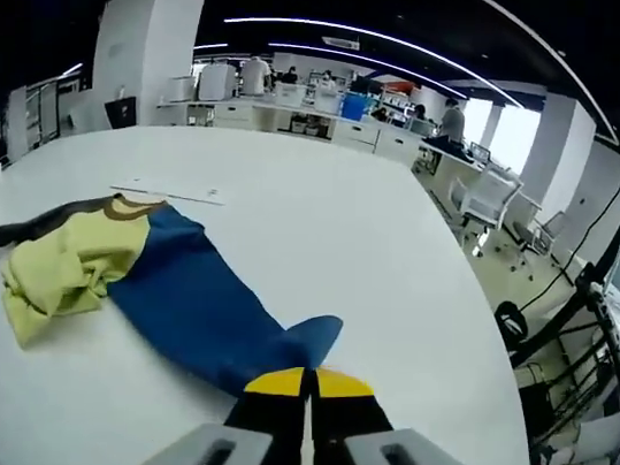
Q1. How far from the camera would you say the table near (314, 238) is in centimeters?
A1. about 35 cm

Q2. Estimate the camera's range to the surface at (165, 223). In centimeters, please.
A2. about 31 cm

